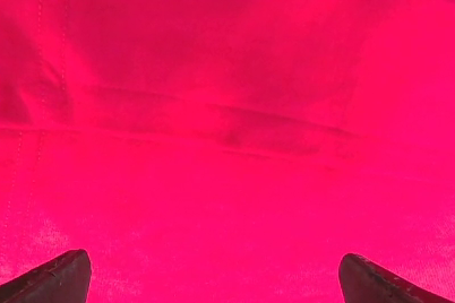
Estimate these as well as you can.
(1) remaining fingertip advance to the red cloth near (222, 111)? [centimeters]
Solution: 4.0 cm
